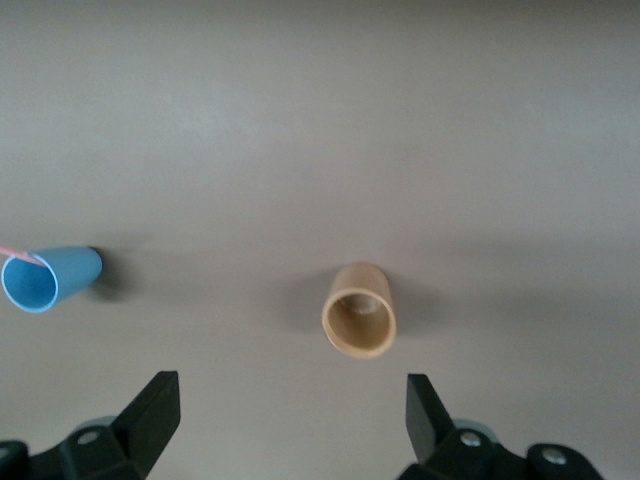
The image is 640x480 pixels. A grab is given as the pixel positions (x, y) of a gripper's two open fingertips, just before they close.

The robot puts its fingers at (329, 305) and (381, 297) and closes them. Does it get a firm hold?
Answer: No

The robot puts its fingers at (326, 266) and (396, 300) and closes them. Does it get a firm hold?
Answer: No

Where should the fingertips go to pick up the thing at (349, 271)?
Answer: [[321, 315], [397, 307]]

